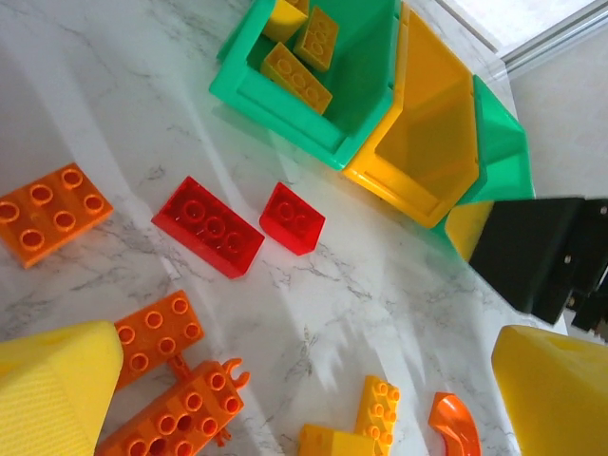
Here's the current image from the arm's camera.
From the end effector fingertips to the yellow lego at pixel (281, 66) it is 266 mm.
From the end effector fingertips to the orange brick at pixel (60, 206) it is 154 mm.
From the end effector fingertips to the yellow-orange bin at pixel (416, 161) it is 349 mm.
